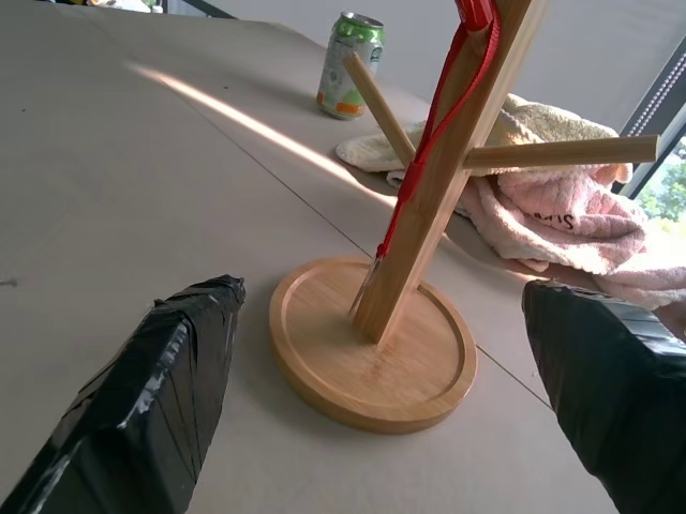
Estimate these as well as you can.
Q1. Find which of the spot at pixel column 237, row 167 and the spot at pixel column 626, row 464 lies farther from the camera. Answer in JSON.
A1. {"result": "spot at pixel column 237, row 167"}

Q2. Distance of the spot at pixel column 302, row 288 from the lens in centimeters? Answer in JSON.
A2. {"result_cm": 26.2}

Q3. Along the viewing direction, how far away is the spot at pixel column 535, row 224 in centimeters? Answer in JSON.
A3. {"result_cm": 39.2}

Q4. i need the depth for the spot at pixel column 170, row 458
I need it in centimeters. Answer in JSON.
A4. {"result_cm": 6.3}

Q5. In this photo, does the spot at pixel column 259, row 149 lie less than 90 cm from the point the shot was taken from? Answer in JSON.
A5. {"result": true}

